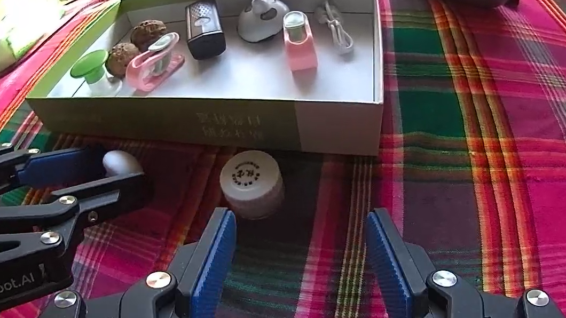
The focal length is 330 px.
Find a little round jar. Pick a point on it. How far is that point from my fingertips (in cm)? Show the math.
Where the fingertips would meet: pixel (300, 224), depth ≈ 12.9 cm
Little round jar: pixel (252, 184), depth ≈ 13.7 cm
Ahead = object depth - fingertip depth = 13.7 - 12.9 = 0.8 cm
Right of the fingertips ≈ -2.0 cm
Down from the fingertips ≈ -1.5 cm
Straight-line distance = √(ahead² + right² + down²) = √(0.8² + (-2.0)² + (-1.5)²) = 2.6 cm
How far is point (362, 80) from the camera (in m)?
0.196
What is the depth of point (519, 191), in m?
0.134
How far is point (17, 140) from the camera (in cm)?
20.9
